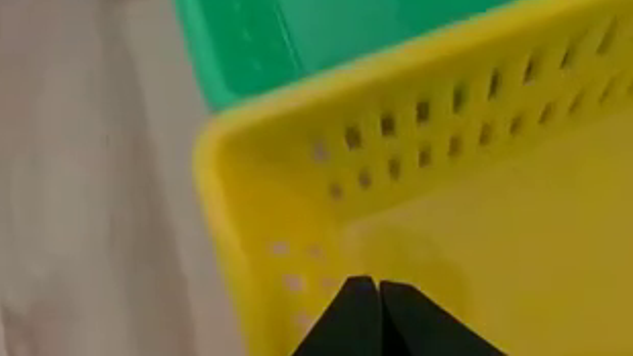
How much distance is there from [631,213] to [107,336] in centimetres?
13.4

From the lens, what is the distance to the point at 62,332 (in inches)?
6.75

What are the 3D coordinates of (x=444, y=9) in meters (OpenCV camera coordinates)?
(0.033, -0.044, 0.173)

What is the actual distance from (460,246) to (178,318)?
0.073 m

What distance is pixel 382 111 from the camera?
0.112 metres

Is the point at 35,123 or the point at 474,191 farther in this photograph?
the point at 35,123

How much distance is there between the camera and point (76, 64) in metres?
0.189

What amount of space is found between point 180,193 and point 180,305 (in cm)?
2.9

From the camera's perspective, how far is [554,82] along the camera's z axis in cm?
12.7

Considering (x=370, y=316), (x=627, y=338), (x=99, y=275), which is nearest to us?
(x=370, y=316)

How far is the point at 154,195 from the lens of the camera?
0.580 ft

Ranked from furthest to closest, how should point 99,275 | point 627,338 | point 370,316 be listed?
point 99,275, point 627,338, point 370,316

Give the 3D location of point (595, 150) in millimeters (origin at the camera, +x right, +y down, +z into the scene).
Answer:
(68, -7, 162)

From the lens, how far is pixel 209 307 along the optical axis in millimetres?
168

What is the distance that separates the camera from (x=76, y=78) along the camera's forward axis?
18.8cm

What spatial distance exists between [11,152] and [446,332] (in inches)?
5.74

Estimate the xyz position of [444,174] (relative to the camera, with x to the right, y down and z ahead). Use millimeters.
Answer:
(30, -1, 157)

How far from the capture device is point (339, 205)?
0.152 metres

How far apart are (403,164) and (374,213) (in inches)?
0.99

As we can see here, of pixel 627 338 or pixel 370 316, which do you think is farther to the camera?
pixel 627 338

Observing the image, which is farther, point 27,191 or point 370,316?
point 27,191

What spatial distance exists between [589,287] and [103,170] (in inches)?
5.03

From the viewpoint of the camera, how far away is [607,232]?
158mm
